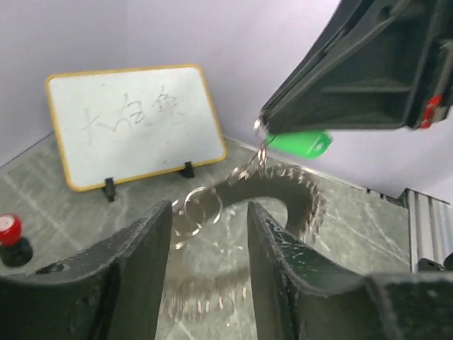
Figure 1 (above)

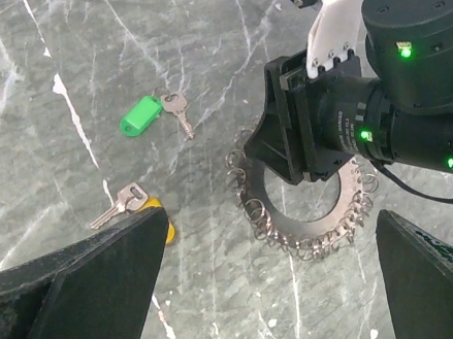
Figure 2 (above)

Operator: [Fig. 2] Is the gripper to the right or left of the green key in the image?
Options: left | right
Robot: right
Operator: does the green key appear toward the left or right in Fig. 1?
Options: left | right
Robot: right
